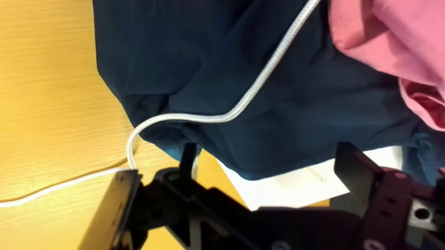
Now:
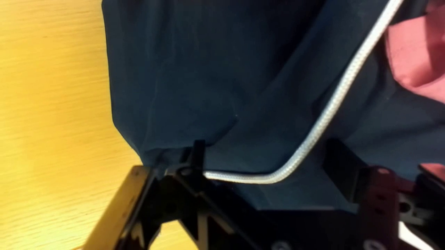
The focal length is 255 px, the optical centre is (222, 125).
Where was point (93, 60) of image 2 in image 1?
[79, 9]
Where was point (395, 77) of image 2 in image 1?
[333, 41]
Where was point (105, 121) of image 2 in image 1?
[90, 68]
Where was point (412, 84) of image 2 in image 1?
[345, 48]
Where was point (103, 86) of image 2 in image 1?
[89, 35]
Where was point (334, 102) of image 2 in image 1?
[276, 56]
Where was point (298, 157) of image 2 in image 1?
[245, 99]
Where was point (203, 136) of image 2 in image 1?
[175, 82]
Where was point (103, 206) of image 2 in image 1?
[87, 146]
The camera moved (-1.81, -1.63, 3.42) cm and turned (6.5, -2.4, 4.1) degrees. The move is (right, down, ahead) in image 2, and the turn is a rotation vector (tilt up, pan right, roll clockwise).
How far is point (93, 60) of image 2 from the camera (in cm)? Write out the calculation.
Match in image 1: (79, 9)
Lens distortion: small
Without the rotation = (79, 9) rotated by (-6.5, 2.4, -4.1) degrees = (92, 54)
Disparity in y = 54 - 60 = -6 px, too small to triangulate
Depth by eye ≈ 26.5 cm
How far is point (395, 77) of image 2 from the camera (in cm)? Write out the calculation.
Match in image 1: (333, 41)
Lens distortion: small
Without the rotation = (333, 41) rotated by (-6.5, 2.4, -4.1) degrees = (337, 63)
Disparity in x = 337 - 395 = -58 px
Pixels from centre = 337 - 222 = 115 px
Depth = (focal length * move right - pixels from centre * move ahead) / disparity = (255 * (-1.81) - 115 * 3.42) / (-58) = (-461.55 - 393.3) / (-58) = -854.85 / (-58) = 14.7 cm
